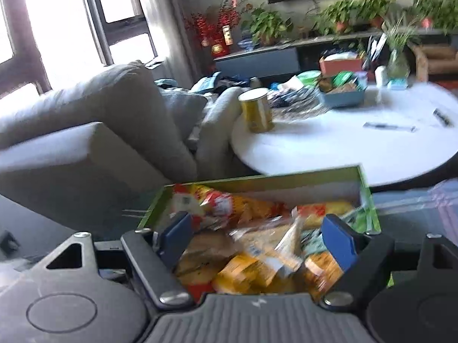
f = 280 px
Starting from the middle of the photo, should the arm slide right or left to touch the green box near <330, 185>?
Right
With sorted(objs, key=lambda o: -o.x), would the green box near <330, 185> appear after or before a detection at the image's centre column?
Before
